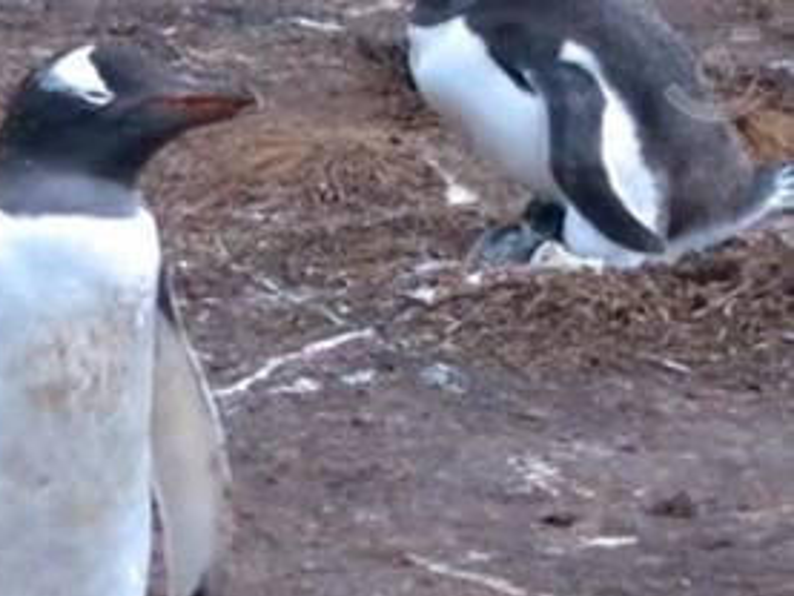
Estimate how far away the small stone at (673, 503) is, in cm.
1028.2
